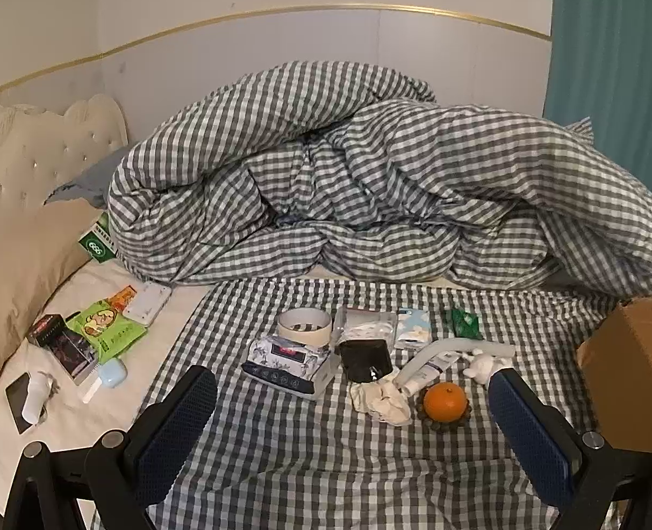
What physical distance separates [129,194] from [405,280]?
49.6 cm

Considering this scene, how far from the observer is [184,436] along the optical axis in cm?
8.3

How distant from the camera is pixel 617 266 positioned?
0.383 m

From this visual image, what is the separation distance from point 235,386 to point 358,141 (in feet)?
1.453

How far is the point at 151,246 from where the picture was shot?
49.7 cm

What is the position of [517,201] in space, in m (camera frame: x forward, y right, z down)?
(0.516, 0.341, -0.117)

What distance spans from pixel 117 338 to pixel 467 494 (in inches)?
22.15

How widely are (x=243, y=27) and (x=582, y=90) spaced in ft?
4.989

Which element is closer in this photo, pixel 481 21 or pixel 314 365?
pixel 314 365

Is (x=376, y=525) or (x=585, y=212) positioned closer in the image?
(x=376, y=525)

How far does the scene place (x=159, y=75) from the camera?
1220mm

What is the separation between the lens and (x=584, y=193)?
1.220ft

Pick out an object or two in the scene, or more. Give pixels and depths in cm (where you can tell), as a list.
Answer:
- black pouch [364, 358]: 42.5 cm
- green packet [466, 323]: 47.2 cm
- dark box [60, 345]
- checked sheet [310, 498]: 30.1 cm
- bunched checked duvet [392, 187]: 50.4 cm
- padded headboard [15, 175]

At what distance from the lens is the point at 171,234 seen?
516 mm

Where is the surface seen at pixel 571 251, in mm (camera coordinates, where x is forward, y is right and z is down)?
(447, 409, -27)

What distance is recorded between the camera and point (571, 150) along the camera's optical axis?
37.1 cm

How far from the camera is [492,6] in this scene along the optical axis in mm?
884

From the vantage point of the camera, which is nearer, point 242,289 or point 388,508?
point 388,508
